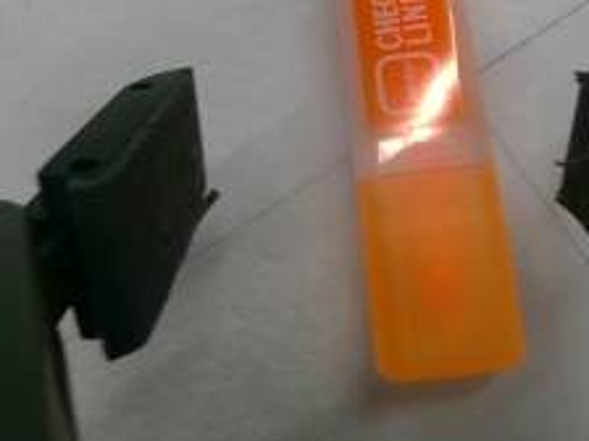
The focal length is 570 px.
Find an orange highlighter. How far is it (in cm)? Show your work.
Pixel: (443, 284)
Opposite edges: (350, 117), (480, 102)
Apparent size = sqrt((480 - 350)**2 + (117 - 102)**2) = 131 px
Physical size ~ 2.4 cm
Distance = focal length * physical size / apparent size = 570 * 2.4 / 131 = 10.4 cm
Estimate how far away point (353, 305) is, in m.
0.115
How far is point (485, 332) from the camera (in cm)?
9.7
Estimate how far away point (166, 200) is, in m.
0.087
